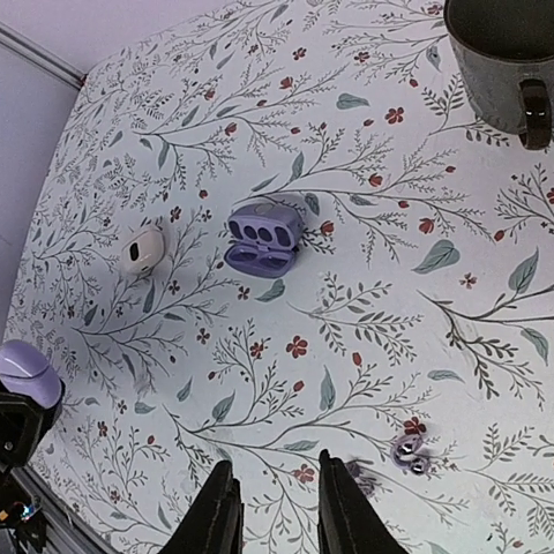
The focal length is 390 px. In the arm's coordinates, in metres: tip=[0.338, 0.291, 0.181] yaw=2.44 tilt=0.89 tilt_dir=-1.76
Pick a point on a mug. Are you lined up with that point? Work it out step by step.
Mug: at (516, 46)
Where the gripper would land if lowered straight down: (414, 419)
Error right in the image ≈ 0.128 m
Error up in the image ≈ 0.243 m
Image right, in the arm's axes = (cos(yaw), sin(yaw)) = (cos(2.44), sin(2.44)) = (-0.764, 0.645)
Image up, in the arm's axes = (-sin(yaw), cos(yaw)) = (-0.645, -0.764)
Move = error right × image right + error up × image up = 0.128 × (-0.764, 0.645) + 0.243 × (-0.645, -0.764) = (-0.255, -0.103) m
Goal = tip + move = (0.338, 0.291) + (-0.255, -0.103) = (0.083, 0.188) m
Length of the move = √((-0.255)² + (-0.103)²) = 0.275 m
Lined up (within 0.02 m)? 0.275 ≥ 0.02, so no
